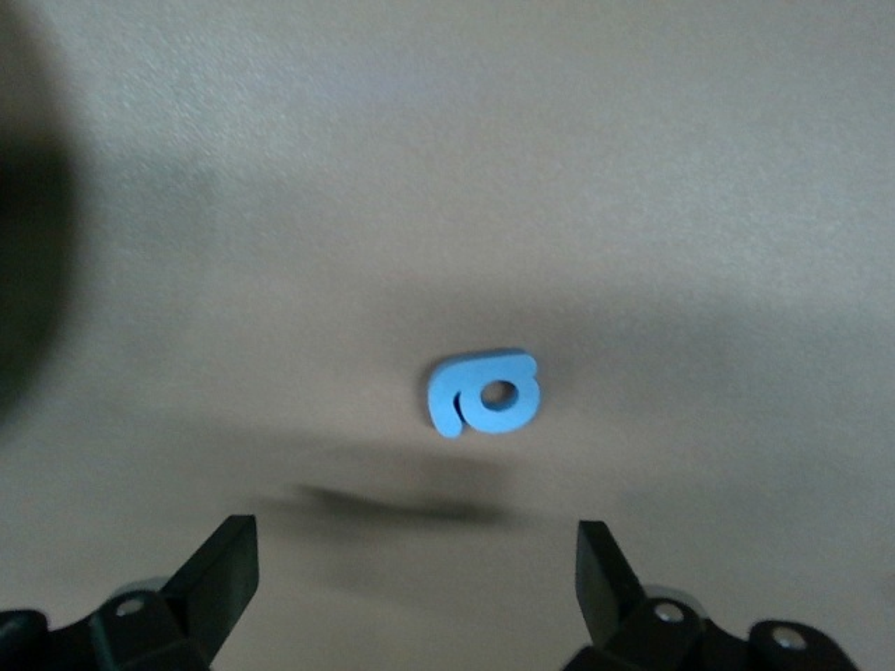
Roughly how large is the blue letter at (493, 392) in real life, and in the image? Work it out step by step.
Real span: about 3.3 cm
Edge pixels: (427, 400), (539, 387)
Apparent span = sqrt((539 - 427)^2 + (400 - 387)^2) = 113 px
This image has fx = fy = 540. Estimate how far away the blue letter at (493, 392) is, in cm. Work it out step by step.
Distance = focal length * real span / apparent span = 540 * 3.3 / 113 = 15.8 cm
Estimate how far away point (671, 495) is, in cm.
18.0
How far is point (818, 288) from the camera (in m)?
0.165
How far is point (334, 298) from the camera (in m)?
0.160
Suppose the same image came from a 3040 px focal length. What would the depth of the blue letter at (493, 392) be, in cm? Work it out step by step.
Distance = focal length * real span / apparent span = 3040 * 3.3 / 113 = 88.8 cm
